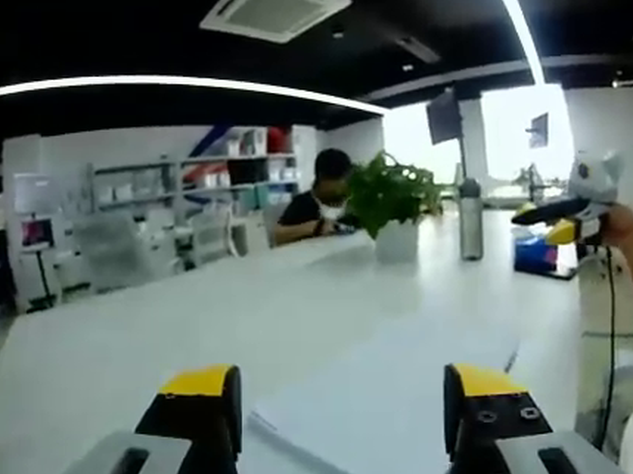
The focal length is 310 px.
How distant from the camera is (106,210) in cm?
401.5

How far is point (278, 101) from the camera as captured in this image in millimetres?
5750

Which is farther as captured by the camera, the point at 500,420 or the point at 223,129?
the point at 223,129

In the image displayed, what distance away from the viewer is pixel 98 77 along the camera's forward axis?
2.481 metres

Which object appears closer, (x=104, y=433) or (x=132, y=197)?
(x=104, y=433)

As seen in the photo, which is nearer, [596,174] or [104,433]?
[104,433]

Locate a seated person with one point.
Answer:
(316, 194)

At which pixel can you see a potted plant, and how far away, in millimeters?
(391,197), 888 millimeters

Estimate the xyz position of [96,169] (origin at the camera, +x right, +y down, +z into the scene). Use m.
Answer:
(-3.448, -1.044, 3.909)

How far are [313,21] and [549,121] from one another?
2520mm

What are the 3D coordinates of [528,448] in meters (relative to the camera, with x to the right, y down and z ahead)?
(0.048, 0.049, 0.047)

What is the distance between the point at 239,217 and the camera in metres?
3.471

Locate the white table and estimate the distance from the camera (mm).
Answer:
[133, 349], 506 mm

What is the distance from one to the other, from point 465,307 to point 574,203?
292 mm

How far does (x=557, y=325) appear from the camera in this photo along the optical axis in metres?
0.384

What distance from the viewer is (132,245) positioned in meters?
1.438

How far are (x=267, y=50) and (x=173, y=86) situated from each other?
66.67 inches

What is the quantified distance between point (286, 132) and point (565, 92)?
574.5 centimetres

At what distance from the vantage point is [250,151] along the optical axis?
19.804 ft

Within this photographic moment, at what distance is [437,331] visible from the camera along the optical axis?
46.9cm
